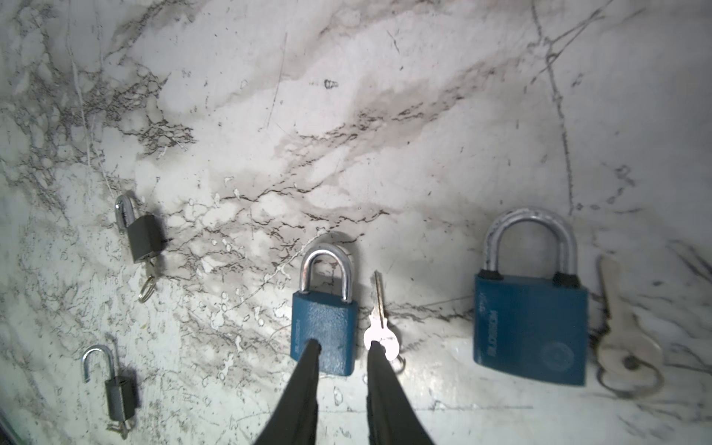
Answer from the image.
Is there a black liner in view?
No
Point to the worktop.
(347, 115)
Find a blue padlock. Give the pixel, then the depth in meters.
(323, 331), 0.130 m
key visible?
Yes
